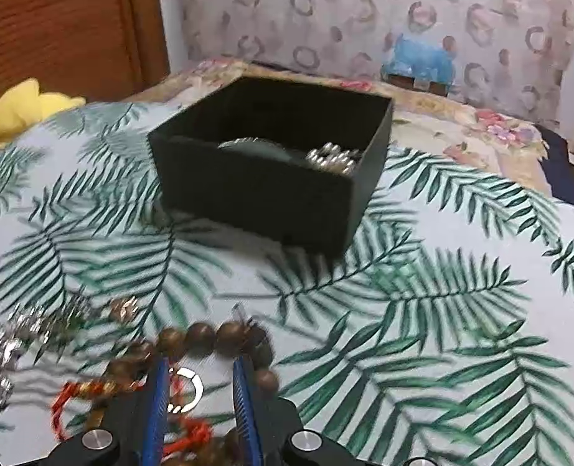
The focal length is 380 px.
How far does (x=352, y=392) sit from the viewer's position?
0.509ft

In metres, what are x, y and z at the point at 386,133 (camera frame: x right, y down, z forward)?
(0.069, -0.066, 0.246)

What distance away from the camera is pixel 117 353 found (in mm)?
164

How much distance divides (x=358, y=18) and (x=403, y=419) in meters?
2.070

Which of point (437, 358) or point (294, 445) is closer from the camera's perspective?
point (294, 445)

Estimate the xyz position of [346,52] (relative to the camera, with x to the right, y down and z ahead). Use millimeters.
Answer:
(364, -977, 1921)

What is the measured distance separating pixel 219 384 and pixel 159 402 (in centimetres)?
7.3

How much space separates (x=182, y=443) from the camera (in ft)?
0.402

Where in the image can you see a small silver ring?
(198, 390)

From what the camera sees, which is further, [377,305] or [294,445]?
[377,305]

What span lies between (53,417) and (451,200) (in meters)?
0.285

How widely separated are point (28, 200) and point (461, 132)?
1166mm

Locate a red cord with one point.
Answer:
[85, 389]

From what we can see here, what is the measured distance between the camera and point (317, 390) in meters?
0.156

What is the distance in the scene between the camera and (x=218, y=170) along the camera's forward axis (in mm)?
210

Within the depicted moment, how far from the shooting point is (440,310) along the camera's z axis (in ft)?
0.628

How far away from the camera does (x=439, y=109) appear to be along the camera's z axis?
1204 millimetres

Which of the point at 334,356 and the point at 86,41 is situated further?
the point at 86,41

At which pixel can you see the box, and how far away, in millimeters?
(266,190), 205 millimeters

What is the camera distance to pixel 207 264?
0.213 m
